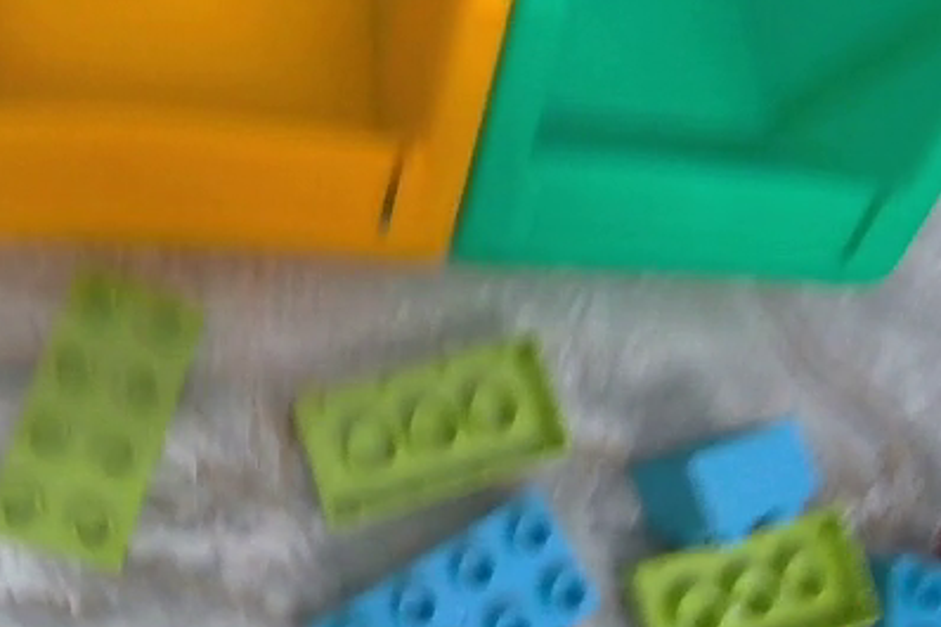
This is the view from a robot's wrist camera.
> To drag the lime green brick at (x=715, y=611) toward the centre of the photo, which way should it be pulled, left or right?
left
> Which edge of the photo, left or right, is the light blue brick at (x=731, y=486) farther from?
left
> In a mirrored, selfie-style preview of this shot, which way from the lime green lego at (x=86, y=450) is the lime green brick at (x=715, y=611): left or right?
left
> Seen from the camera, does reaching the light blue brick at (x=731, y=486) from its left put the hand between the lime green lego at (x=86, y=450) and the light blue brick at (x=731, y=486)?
yes
